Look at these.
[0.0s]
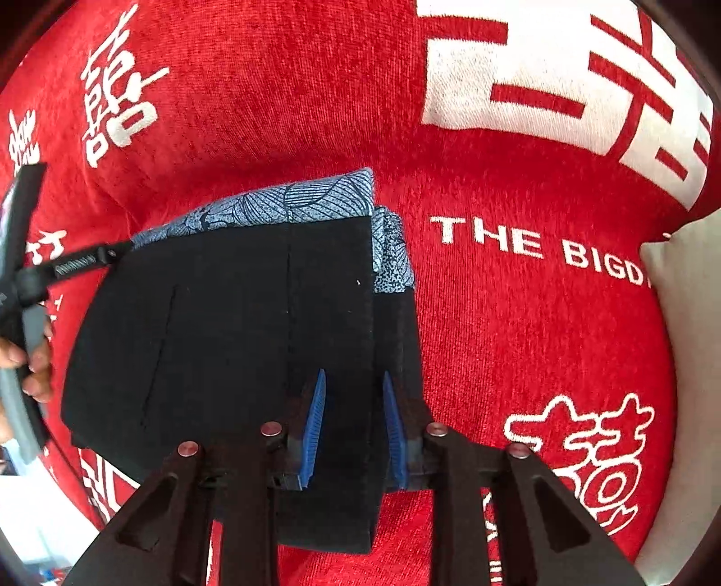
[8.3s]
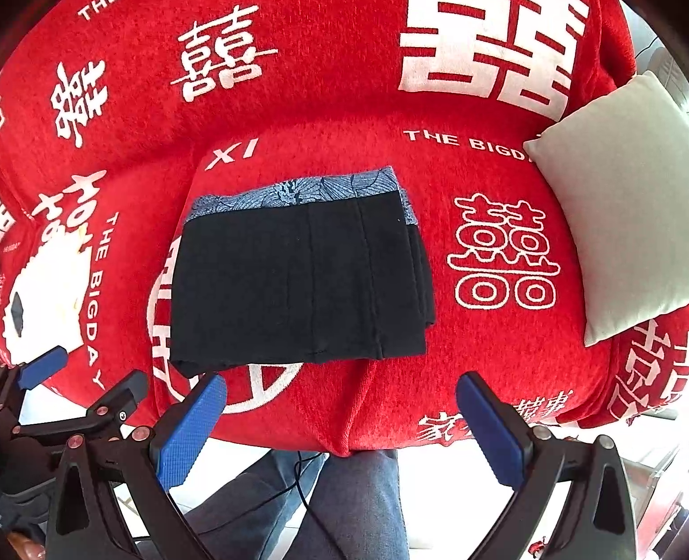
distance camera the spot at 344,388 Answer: I'd say 290 millimetres.
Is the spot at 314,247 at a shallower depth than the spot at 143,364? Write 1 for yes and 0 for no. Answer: 1
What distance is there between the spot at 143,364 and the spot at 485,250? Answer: approx 499 millimetres
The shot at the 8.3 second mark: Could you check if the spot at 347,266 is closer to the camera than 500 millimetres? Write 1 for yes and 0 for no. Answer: 1
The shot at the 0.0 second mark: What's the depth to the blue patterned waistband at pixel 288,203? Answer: I'd estimate 128 millimetres.
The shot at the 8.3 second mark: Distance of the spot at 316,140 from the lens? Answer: Somewhere near 382 millimetres.
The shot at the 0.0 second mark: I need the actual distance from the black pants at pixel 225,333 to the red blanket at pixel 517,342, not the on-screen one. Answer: About 166 millimetres apart.
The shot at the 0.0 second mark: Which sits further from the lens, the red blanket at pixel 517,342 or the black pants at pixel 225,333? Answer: Looks like the red blanket.
